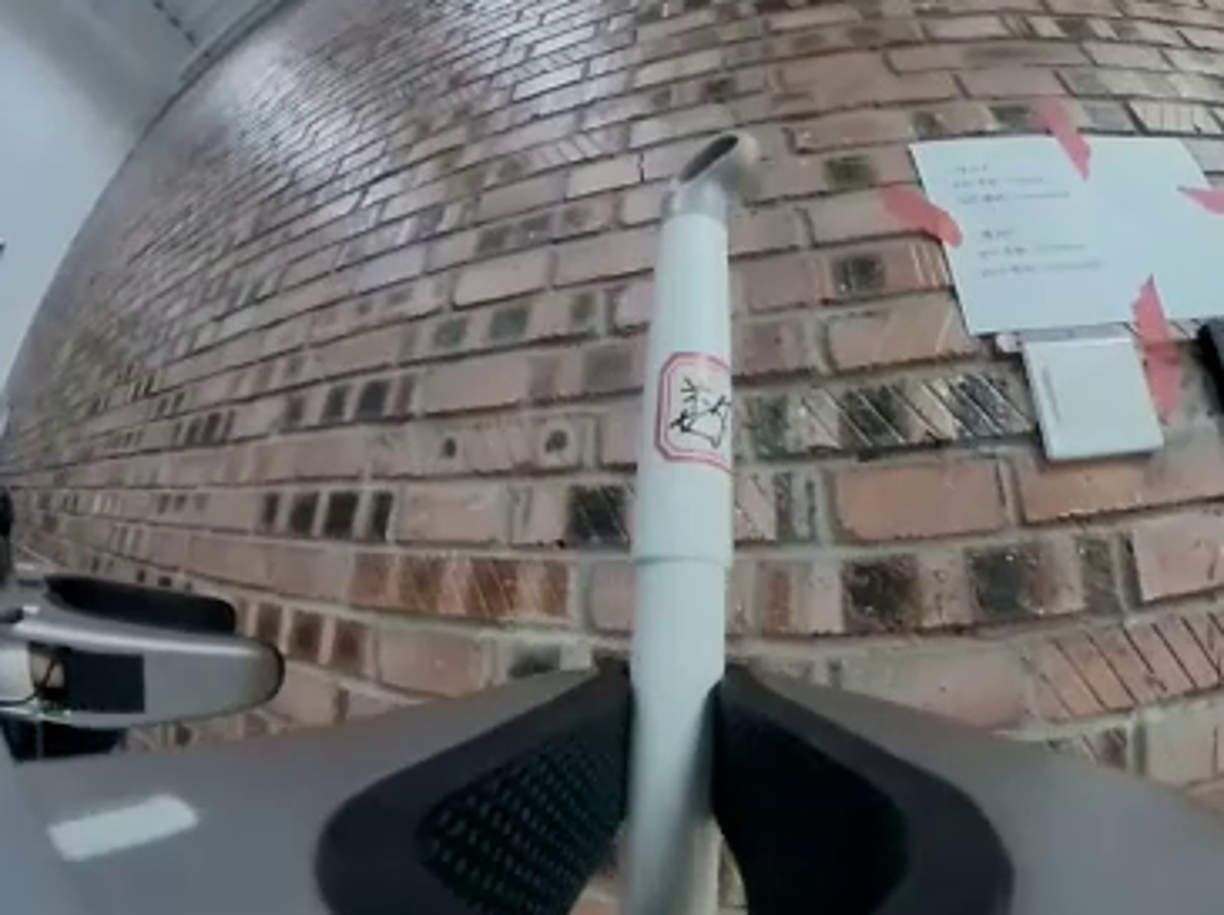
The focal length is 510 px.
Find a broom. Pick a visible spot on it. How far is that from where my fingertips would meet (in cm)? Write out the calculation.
Where the fingertips would meet: at (647, 662), depth ≈ 10.7 cm
Broom: at (675, 547), depth ≈ 10.9 cm
Ahead = object depth − fingertip depth = 10.9 − 10.7 = 0.2 cm
Right of the fingertips ≈ 0.6 cm
Down from the fingertips ≈ -2.6 cm
Straight-line distance = √(ahead² + right² + down²) = √(0.2² + 0.6² + (-2.6)²) = 2.7 cm
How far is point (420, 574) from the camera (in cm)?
39.3
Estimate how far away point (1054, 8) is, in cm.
44.7
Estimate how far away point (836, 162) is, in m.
0.433
